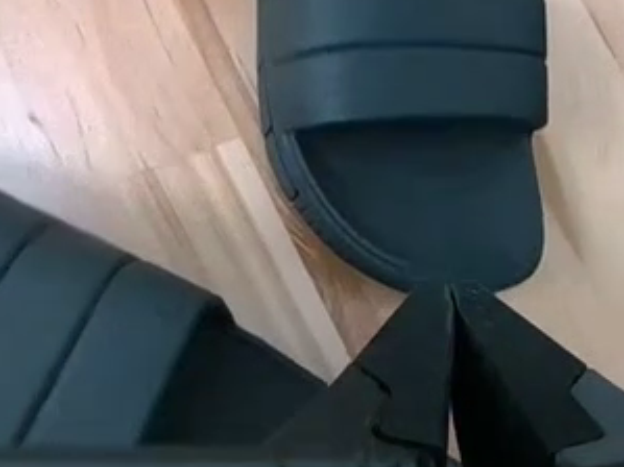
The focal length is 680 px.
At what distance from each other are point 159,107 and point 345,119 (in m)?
0.069

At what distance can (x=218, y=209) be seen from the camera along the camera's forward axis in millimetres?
232

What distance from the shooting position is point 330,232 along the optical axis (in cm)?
21.8

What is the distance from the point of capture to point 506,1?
0.211 metres

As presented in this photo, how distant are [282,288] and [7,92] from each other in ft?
0.349

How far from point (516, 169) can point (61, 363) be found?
0.519 feet

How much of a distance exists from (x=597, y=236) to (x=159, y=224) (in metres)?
0.174

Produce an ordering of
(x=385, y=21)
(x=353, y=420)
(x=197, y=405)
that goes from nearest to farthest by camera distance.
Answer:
(x=353, y=420) < (x=197, y=405) < (x=385, y=21)

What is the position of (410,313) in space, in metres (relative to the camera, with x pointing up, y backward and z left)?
(-0.011, -0.089, -0.013)

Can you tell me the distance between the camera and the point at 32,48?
0.228 meters

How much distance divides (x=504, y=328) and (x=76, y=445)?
0.102 m

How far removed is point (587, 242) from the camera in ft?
0.883

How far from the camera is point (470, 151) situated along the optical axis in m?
0.229

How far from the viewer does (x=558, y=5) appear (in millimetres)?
294

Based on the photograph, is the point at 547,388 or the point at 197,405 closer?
the point at 547,388

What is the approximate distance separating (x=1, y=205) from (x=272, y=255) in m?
0.086

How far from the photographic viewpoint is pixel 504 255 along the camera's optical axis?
230 mm

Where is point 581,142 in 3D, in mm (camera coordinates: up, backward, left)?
(39, -280, -117)

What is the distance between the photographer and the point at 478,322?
0.279ft

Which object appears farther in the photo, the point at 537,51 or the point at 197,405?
the point at 537,51

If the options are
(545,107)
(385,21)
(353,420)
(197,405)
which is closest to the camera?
(353,420)

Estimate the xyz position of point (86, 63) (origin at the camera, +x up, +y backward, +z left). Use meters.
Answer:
(0.056, -0.231, 0.074)

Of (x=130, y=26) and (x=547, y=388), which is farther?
(x=130, y=26)
